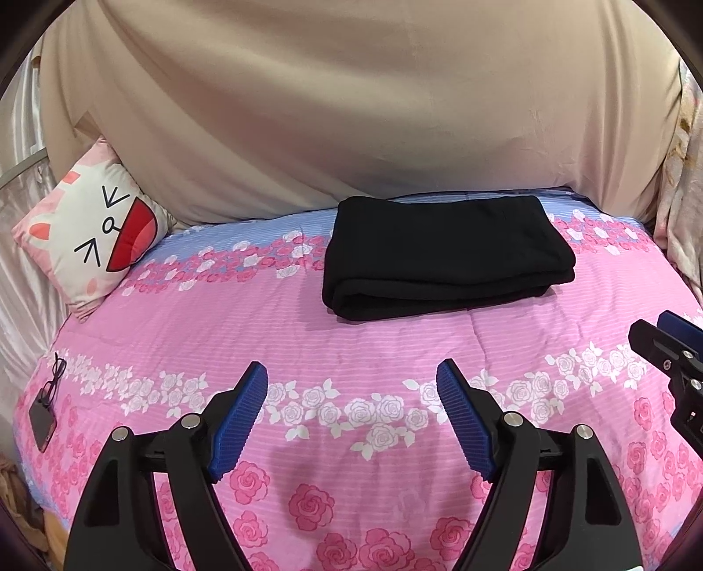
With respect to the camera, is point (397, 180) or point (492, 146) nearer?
point (492, 146)

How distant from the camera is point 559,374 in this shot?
20.0cm

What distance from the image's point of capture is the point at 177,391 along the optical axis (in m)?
0.251

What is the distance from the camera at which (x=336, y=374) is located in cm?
25.2

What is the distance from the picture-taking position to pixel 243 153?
41.8 centimetres

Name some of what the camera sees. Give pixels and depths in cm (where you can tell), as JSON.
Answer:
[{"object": "rose-print bedspread", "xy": [378, 333], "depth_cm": 28.4}, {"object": "cat-face pillow", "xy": [93, 232]}, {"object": "beige draped cloth", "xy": [351, 110], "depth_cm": 32.6}, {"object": "phone", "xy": [41, 423]}]

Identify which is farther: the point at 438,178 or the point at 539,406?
the point at 438,178

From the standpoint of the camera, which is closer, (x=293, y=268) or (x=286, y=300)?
(x=286, y=300)

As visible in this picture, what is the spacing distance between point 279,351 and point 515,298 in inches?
10.96

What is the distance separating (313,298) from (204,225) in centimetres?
44.3

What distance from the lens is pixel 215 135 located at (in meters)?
0.386

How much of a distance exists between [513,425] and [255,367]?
98mm

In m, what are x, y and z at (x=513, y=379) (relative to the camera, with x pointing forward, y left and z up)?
(0.211, -0.149, -0.078)

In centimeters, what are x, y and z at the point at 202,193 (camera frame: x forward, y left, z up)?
(49.6, 32.2, 22.2)

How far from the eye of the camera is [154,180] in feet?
1.557

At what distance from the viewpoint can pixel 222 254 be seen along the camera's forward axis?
475 mm

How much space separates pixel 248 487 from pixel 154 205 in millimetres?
673

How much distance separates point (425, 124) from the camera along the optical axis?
1.094 ft
